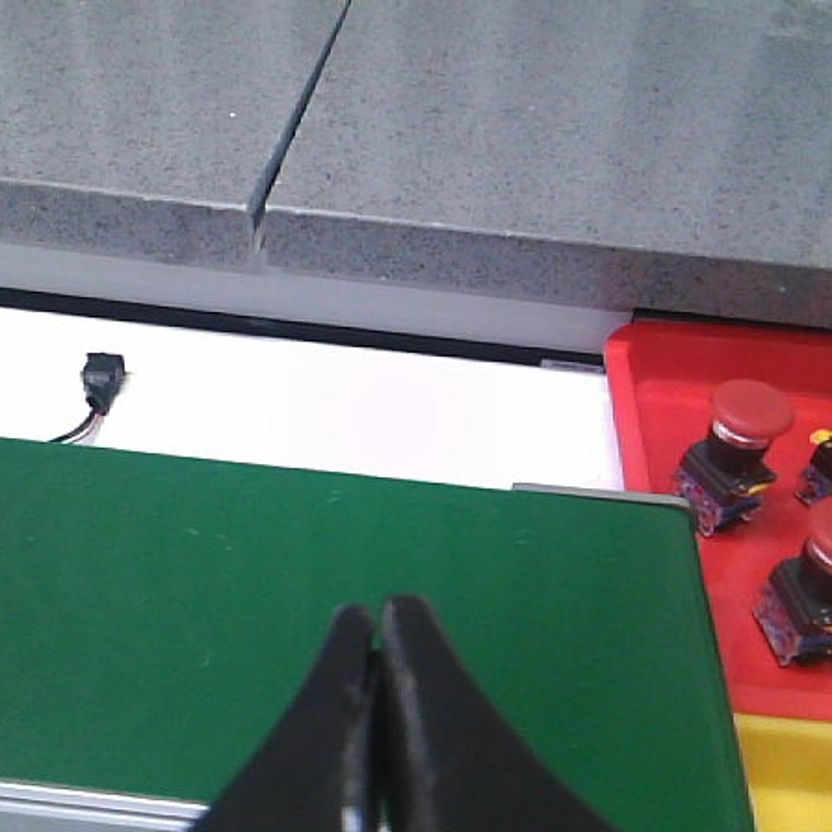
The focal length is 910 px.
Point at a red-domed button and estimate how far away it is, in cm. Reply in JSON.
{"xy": [754, 409], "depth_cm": 42.6}
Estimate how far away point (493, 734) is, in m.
0.081
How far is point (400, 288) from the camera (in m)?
0.543
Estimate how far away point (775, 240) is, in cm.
50.6
